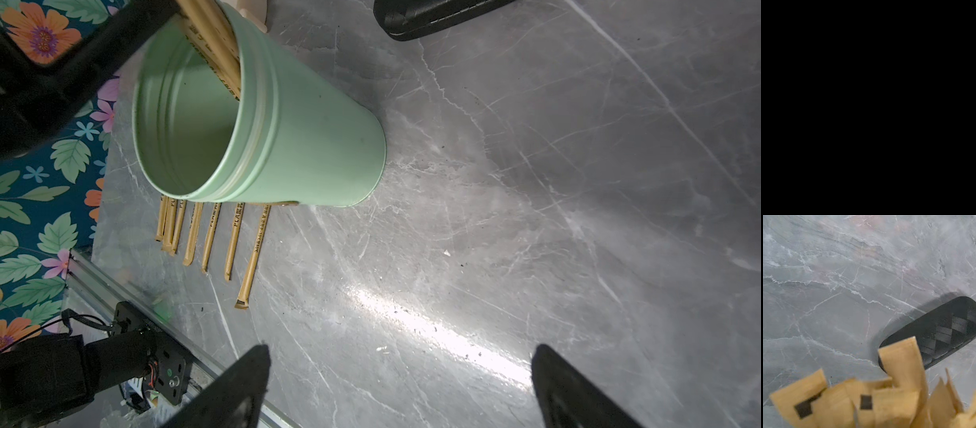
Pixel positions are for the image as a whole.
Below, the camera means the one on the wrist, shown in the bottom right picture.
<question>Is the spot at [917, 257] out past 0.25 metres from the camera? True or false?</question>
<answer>True</answer>
